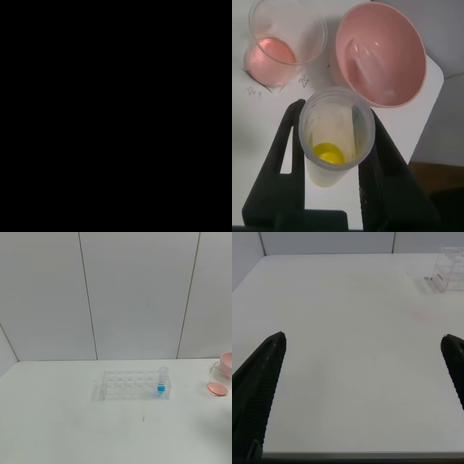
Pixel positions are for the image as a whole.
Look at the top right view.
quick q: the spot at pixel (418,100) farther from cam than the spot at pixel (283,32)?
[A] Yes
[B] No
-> A
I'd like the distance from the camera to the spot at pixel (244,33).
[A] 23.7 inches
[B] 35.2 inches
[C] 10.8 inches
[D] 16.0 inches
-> C
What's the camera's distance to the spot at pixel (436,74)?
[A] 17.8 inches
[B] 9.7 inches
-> A
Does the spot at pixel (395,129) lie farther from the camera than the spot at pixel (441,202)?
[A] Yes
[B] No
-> B
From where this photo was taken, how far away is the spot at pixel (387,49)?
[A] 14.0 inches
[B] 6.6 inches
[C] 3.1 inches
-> A
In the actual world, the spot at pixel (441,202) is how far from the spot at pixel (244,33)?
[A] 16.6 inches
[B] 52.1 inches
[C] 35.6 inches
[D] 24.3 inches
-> C
